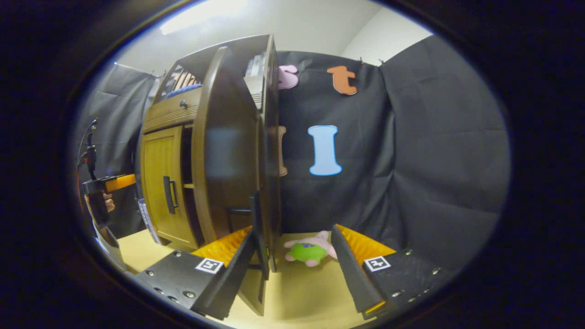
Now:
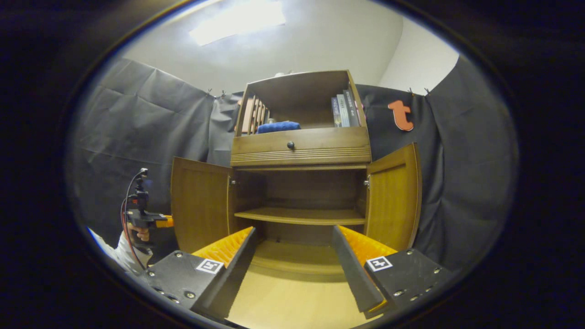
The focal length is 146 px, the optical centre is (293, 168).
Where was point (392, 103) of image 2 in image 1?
[333, 68]
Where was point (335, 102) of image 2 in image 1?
[251, 62]
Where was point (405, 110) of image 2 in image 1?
[348, 75]
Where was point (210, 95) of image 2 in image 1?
[152, 75]
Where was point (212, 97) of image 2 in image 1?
[154, 77]
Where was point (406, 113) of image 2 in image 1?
[350, 78]
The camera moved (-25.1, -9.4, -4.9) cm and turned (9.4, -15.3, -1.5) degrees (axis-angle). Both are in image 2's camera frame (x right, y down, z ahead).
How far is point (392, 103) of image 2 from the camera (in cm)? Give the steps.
In image 1: (333, 68)
Lens distortion: too large to triangulate
Estimated depth ≈ 84.8 cm
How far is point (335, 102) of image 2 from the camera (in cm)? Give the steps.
In image 1: (251, 62)
Lens distortion: too large to triangulate
Estimated depth ≈ 66.9 cm
